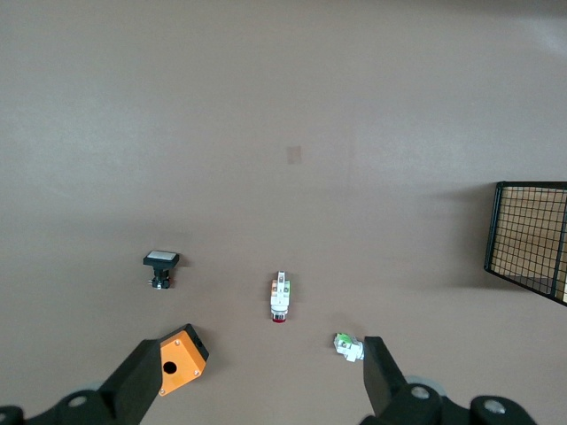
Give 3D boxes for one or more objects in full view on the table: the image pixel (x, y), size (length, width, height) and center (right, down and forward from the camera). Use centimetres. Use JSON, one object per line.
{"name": "black plastic part", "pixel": [161, 268], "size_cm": [5.7, 5.3, 3.1], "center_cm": [-20.5, 9.7, 57.8]}

